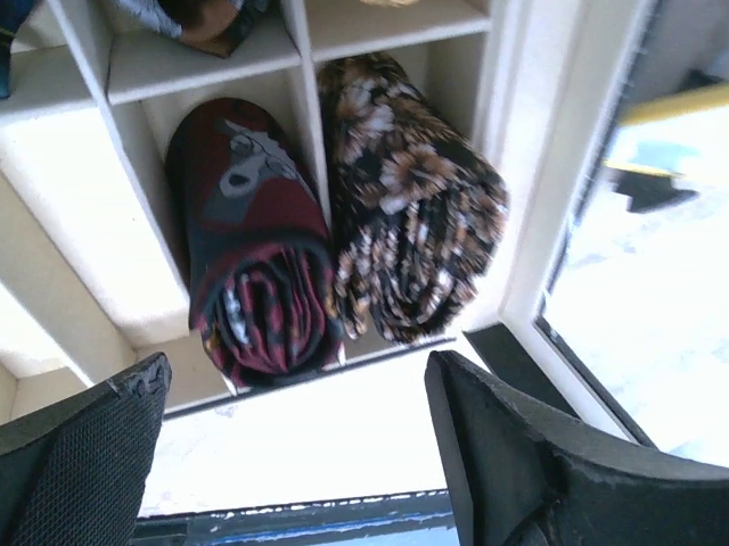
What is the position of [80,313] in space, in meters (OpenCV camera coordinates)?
(-0.128, 0.018, 0.211)

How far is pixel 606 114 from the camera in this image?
0.166 m

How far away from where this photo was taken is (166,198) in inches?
7.04

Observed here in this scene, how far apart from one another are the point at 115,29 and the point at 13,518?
144 millimetres

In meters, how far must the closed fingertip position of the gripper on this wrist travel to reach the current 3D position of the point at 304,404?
0.238

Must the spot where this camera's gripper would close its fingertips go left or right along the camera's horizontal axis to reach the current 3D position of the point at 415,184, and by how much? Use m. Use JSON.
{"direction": "right", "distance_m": 0.033}

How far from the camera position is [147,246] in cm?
21.9

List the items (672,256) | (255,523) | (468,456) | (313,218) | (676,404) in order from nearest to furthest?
(468,456), (313,218), (672,256), (255,523), (676,404)

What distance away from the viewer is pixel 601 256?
347mm

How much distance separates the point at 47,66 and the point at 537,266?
0.666ft

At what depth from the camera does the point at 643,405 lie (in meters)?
0.616

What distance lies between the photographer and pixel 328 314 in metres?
0.192

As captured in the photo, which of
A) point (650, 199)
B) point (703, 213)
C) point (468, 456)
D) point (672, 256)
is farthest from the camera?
point (672, 256)

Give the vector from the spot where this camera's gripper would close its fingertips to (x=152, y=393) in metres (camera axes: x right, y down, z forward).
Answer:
(-0.040, 0.006, -0.019)

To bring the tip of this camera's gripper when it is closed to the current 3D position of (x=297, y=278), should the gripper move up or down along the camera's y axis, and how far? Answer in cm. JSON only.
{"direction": "up", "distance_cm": 2.5}

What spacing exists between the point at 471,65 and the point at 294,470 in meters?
0.400

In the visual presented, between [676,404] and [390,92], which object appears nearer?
[390,92]

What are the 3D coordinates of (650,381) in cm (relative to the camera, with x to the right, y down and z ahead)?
(31.7, 12.1, 55.9)

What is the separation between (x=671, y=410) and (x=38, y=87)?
75.8 centimetres

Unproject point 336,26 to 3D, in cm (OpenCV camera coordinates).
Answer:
(-0.9, -7.4, 14.6)

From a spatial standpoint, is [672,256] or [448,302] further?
[672,256]

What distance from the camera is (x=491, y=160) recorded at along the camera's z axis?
0.189 metres

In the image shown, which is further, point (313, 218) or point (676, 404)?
point (676, 404)

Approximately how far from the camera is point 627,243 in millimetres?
345

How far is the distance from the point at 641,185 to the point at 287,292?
0.668ft

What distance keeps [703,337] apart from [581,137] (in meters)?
0.439

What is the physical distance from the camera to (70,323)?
0.198 metres
